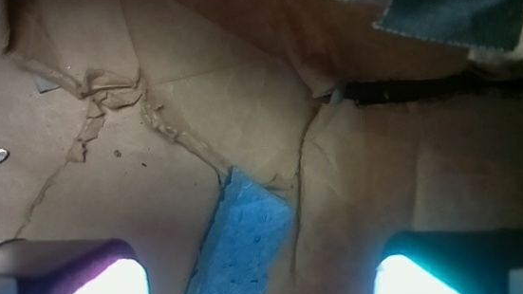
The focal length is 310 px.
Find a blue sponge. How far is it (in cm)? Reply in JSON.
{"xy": [252, 219], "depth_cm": 12.4}
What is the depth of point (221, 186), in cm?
13.9
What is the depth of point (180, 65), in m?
0.132
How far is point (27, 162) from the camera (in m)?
0.113
